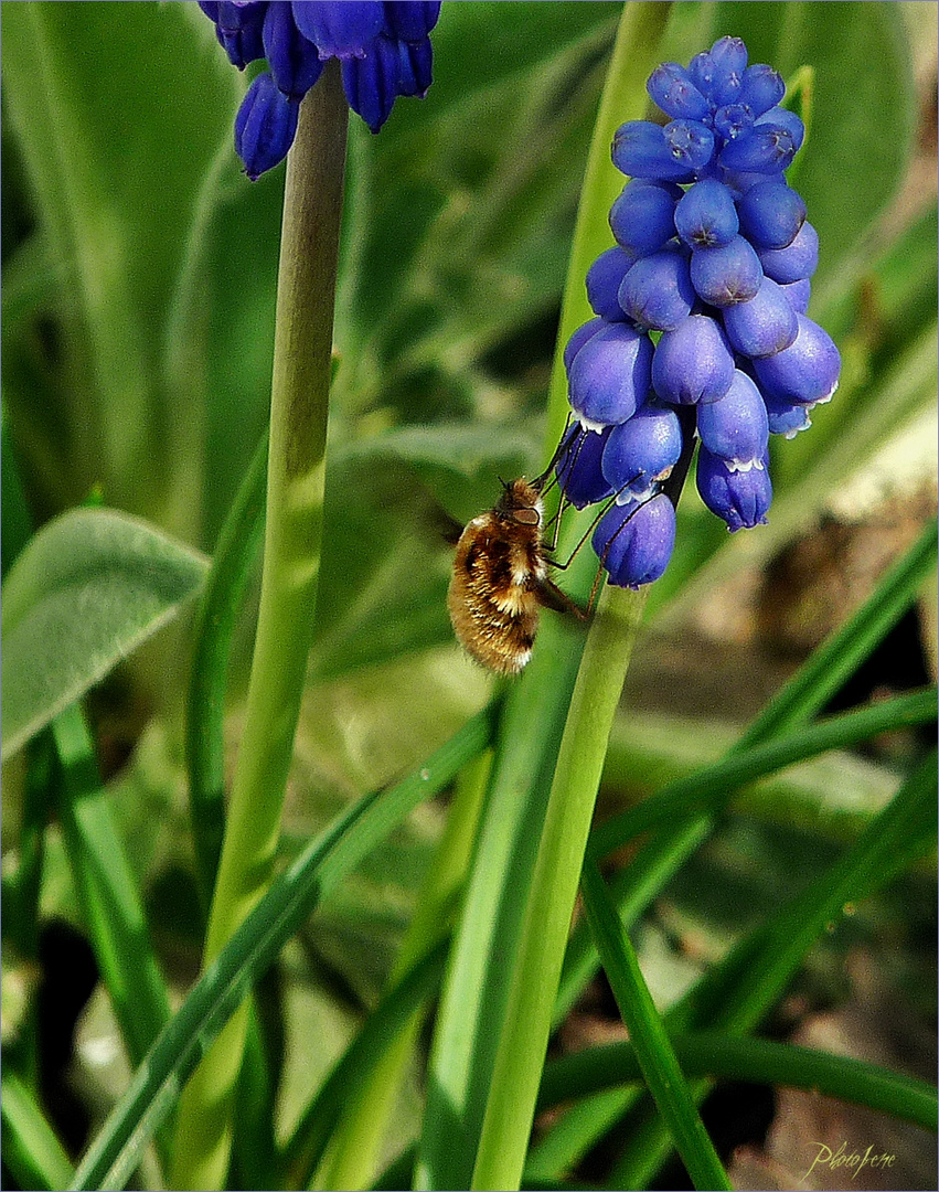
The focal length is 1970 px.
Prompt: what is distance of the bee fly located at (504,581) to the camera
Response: 12.2 cm.

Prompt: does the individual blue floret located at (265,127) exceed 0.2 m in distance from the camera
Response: No.

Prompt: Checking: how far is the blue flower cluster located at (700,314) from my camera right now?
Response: 10.4 cm.

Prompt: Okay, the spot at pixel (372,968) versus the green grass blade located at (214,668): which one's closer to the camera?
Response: The green grass blade located at (214,668).

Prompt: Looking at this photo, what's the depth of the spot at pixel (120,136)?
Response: 16.8 cm.

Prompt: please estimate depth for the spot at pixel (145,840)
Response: 17.8 cm.

